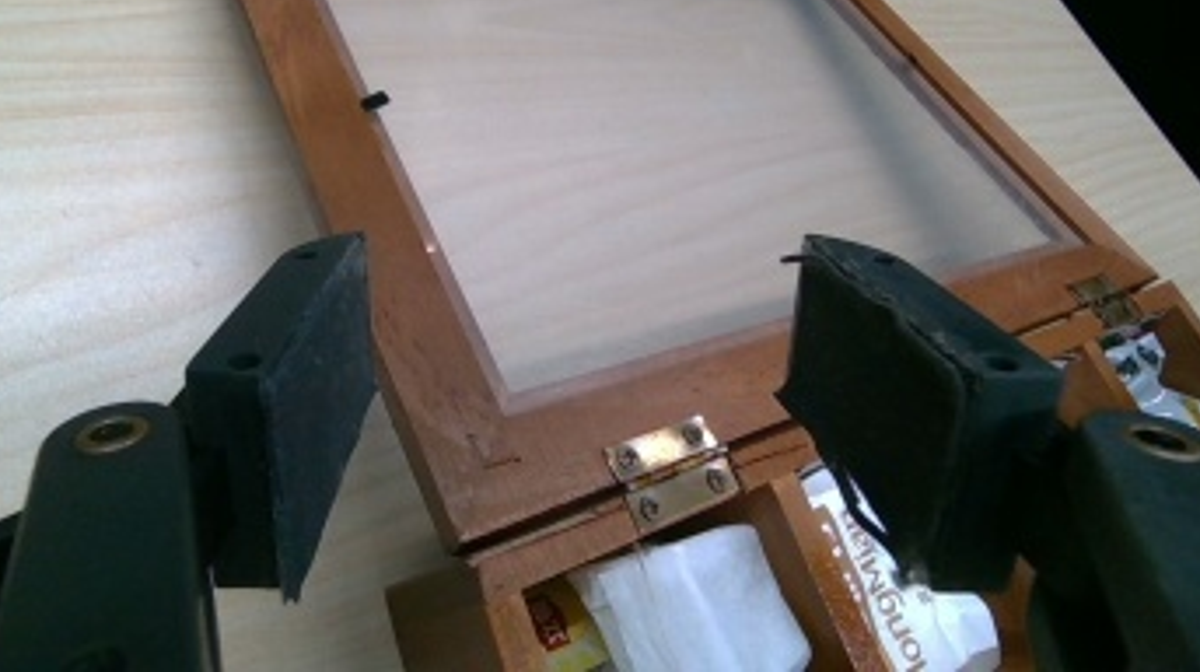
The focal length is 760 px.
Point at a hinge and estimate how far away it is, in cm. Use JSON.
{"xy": [673, 470], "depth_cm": 13.6}
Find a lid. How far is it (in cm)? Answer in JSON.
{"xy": [610, 96], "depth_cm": 25.4}
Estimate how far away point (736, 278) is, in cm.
23.8
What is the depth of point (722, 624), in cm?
13.3
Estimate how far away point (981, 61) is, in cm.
38.4
